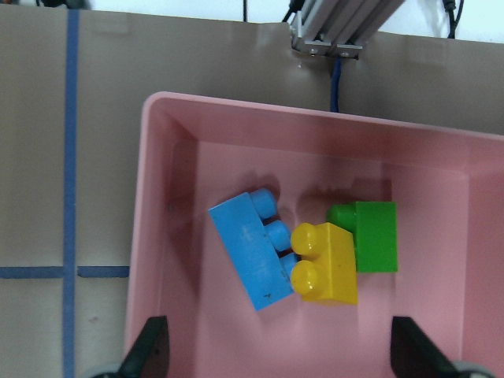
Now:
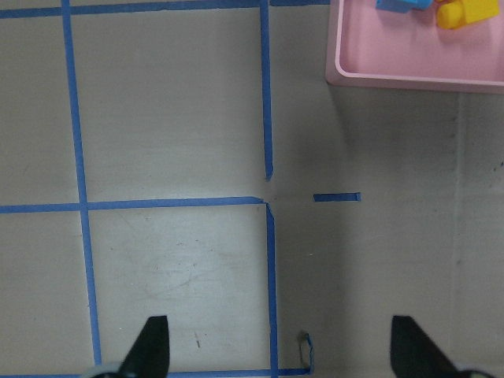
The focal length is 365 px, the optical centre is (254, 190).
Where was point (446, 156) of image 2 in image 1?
out of view
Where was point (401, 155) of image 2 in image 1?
out of view
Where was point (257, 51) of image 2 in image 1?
[59, 334]
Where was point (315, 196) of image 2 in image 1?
out of view
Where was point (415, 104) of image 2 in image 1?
out of view
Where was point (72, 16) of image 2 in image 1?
out of view
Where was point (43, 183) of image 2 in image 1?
out of view
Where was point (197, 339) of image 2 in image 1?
out of view
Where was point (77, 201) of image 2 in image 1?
out of view
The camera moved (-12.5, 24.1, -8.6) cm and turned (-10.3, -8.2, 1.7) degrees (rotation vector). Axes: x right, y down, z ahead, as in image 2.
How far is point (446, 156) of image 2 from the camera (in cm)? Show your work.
Same point in image 1: out of view, so can't triangulate
Depth by eye ≈ 46.1 cm
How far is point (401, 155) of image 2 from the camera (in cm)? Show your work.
Same point in image 1: out of view, so can't triangulate
Depth by eye ≈ 46.2 cm
